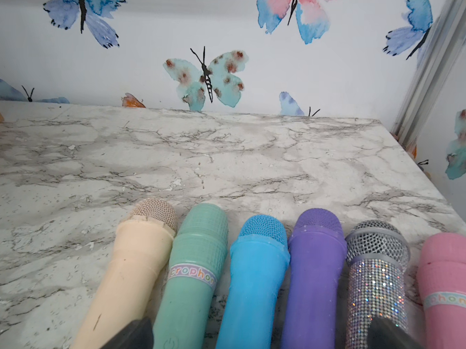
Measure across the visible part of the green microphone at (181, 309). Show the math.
Actual size ~ 3.2 cm
Edges: (160, 304), (208, 316)
Size in pixels = sqrt((208 - 160)**2 + (316 - 304)**2) = 49 px
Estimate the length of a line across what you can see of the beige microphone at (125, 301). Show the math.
Actual size ~ 3.3 cm
Edges: (98, 290), (145, 309)
Size in pixels = sqrt((145 - 98)**2 + (309 - 290)**2) = 51 px
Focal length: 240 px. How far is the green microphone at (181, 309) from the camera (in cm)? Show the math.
Depth = focal length * actual size / size in pixels = 240 * 3.2 / 49 = 15.7 cm
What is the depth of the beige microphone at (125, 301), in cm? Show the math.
Depth = focal length * actual size / size in pixels = 240 * 3.3 / 51 = 15.5 cm
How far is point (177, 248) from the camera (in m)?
0.181
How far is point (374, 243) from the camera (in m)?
0.188
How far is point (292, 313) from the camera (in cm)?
16.0
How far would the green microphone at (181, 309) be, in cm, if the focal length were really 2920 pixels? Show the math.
Depth = focal length * actual size / size in pixels = 2920 * 3.2 / 49 = 190.7 cm
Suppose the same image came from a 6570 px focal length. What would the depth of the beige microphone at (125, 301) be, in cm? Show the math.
Depth = focal length * actual size / size in pixels = 6570 * 3.3 / 51 = 425.1 cm
